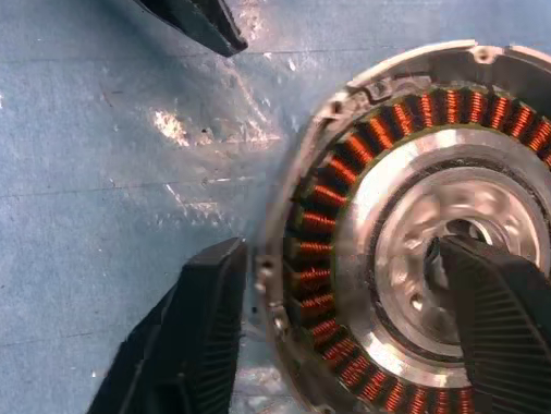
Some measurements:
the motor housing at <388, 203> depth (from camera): 103 mm
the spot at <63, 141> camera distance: 115 mm
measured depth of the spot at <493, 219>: 105 mm
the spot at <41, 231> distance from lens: 115 mm
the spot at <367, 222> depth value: 104 mm
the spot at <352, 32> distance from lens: 122 mm
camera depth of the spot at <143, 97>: 117 mm
